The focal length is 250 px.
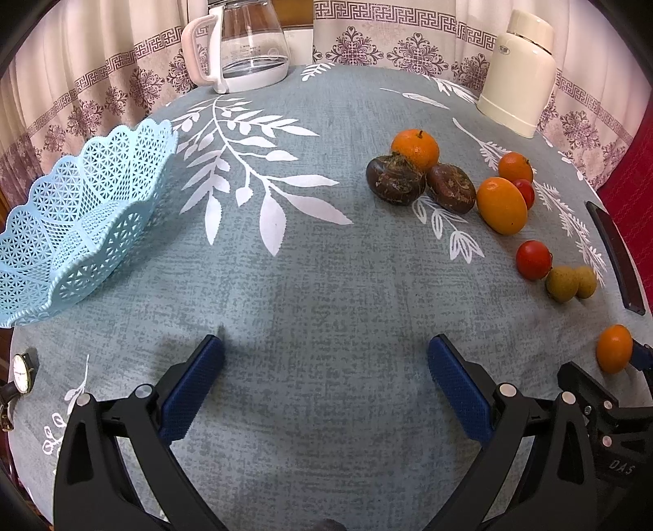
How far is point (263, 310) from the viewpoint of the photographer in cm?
12.0

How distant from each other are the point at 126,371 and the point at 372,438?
128mm

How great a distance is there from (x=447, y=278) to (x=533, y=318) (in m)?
0.07

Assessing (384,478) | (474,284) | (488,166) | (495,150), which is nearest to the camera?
(384,478)

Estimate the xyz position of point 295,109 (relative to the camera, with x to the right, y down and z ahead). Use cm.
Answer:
(-3.5, -19.2, 26.0)

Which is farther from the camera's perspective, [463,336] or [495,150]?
[495,150]

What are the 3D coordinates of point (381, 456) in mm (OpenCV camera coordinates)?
(24, 78, 81)

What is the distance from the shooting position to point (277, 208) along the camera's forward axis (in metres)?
0.16

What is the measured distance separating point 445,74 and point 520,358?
2.043 feet

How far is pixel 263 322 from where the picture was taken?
0.381 ft

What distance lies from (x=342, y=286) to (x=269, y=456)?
0.293 ft

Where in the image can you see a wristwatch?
(21, 374)

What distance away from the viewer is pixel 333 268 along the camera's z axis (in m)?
0.14

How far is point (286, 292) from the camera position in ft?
0.41

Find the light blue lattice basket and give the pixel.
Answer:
[78, 221]

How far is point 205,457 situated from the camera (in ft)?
0.26

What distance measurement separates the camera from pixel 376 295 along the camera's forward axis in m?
0.12

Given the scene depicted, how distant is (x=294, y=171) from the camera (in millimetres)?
185

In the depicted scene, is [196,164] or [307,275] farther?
[196,164]
